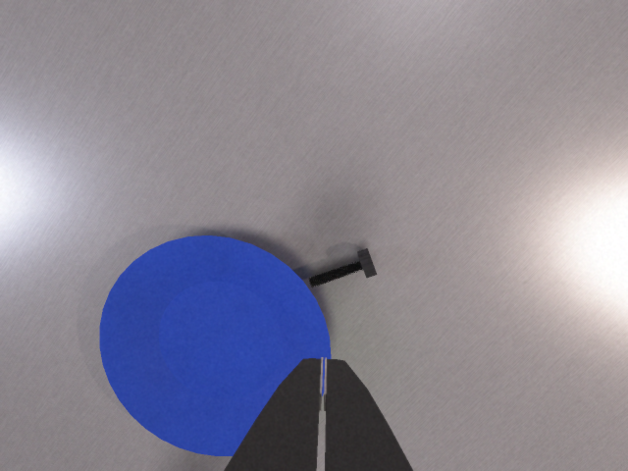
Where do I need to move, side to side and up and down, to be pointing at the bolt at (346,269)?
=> right: 0.5 in, then up: 0.1 in
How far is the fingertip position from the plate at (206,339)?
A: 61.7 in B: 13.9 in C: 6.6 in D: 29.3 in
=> C
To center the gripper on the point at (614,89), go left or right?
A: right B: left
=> A
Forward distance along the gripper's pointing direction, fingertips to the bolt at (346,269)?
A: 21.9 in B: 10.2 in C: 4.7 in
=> C
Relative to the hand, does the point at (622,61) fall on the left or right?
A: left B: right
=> B
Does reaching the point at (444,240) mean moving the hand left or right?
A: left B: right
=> B
